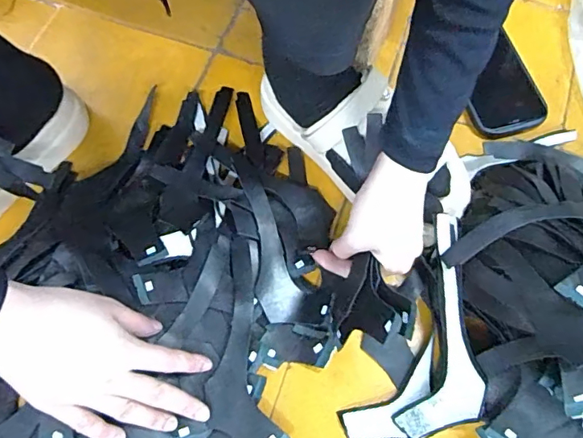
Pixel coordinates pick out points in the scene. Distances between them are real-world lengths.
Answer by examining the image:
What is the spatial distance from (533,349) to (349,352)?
0.154m

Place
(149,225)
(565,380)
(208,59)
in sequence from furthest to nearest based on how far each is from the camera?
1. (208,59)
2. (149,225)
3. (565,380)

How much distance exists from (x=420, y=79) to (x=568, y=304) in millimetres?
195

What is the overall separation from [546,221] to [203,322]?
303mm

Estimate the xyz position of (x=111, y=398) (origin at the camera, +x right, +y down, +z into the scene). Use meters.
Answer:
(-0.134, 0.134, 0.382)

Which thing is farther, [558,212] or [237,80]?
[237,80]

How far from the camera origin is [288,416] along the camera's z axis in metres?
0.420

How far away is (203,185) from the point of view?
49.4 cm

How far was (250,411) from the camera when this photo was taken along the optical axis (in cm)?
41.9

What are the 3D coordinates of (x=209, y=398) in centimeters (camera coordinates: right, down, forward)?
(-6.8, 15.0, 42.2)

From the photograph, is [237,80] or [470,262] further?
[237,80]

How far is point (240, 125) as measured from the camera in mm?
522

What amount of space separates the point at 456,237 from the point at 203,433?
0.268 meters

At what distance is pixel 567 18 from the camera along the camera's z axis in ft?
1.803

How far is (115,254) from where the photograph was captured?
461 mm

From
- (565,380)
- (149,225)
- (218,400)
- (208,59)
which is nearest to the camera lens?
(565,380)

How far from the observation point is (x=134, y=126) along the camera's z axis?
53.0 centimetres

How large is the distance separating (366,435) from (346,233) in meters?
0.170

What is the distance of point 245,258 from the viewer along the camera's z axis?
18.26 inches

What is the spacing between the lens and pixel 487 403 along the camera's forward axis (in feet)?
1.281

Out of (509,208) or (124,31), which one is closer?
(509,208)

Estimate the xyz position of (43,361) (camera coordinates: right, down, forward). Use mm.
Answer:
(-170, 98, 355)

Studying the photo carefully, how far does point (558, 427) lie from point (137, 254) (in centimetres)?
37.5
